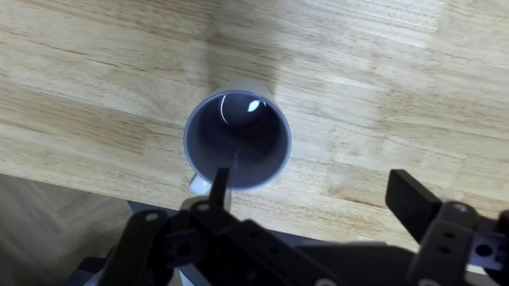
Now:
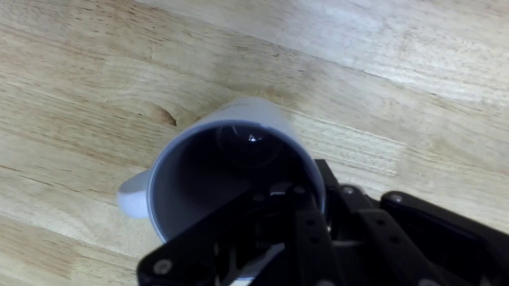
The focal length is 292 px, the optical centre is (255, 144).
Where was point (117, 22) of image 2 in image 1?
out of view
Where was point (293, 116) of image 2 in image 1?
out of view
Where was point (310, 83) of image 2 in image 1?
out of view
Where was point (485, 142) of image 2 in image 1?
out of view
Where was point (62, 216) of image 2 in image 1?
[131, 96]
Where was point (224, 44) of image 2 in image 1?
out of view
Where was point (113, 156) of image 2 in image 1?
[175, 32]
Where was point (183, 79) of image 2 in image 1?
out of view
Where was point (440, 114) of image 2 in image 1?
out of view
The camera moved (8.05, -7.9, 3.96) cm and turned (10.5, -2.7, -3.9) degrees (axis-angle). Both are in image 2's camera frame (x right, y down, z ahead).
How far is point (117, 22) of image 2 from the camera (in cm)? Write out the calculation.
Match in image 1: out of view, so can't triangulate
Depth ≈ 27.6 cm
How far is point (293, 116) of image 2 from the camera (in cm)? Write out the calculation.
Match in image 1: out of view, so can't triangulate
Depth ≈ 27.9 cm
